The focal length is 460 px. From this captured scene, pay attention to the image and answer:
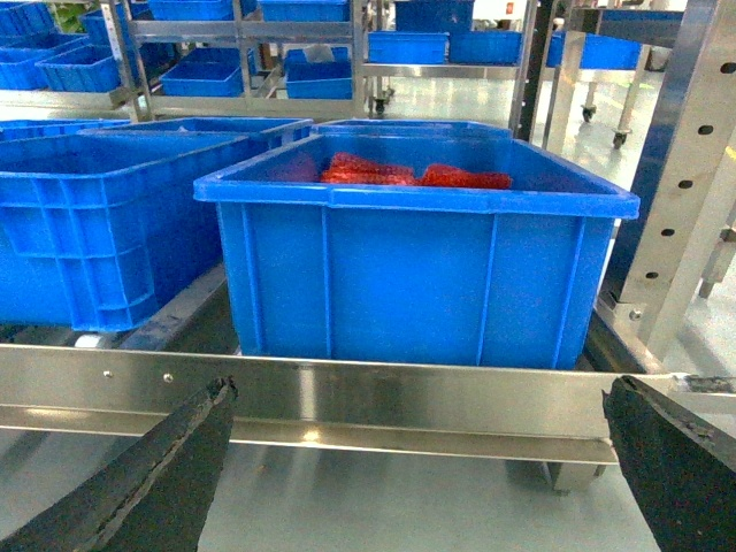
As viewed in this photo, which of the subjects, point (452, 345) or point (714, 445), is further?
point (452, 345)

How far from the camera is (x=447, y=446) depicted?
42.0 cm

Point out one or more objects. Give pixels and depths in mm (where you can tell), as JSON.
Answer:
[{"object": "crate", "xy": [414, 254], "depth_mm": 379}, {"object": "rail", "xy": [403, 397]}]

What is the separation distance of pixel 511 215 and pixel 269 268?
0.205 meters

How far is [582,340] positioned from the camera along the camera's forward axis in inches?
16.31

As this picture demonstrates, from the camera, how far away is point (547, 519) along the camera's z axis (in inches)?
26.32

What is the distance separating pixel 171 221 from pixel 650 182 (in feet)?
1.691

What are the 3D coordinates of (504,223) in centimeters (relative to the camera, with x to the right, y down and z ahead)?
(10.1, -4.9, 36.0)

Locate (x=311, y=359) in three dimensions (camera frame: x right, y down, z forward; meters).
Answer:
(-0.061, 0.069, 0.438)

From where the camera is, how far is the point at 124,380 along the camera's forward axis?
1.412 ft

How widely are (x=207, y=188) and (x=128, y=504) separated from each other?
33.7 centimetres

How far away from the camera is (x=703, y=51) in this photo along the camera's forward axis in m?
0.379

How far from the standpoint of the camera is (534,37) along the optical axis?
955 mm

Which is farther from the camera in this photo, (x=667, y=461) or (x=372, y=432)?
(x=372, y=432)

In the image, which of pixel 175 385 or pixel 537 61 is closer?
pixel 175 385

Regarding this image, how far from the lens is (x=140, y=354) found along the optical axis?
41.5cm

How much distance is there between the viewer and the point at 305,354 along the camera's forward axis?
436 mm

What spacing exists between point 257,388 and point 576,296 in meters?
0.290
